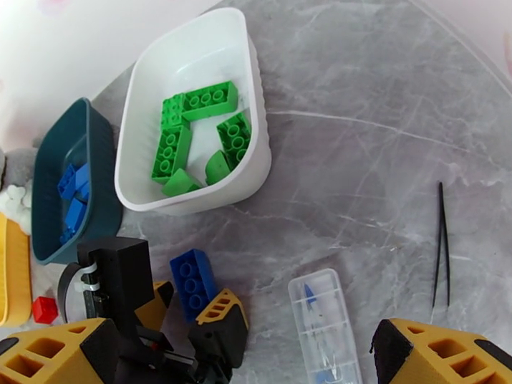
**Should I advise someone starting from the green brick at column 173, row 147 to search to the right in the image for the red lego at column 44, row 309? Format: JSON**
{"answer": "no"}

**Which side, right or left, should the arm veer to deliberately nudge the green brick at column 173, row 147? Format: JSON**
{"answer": "left"}

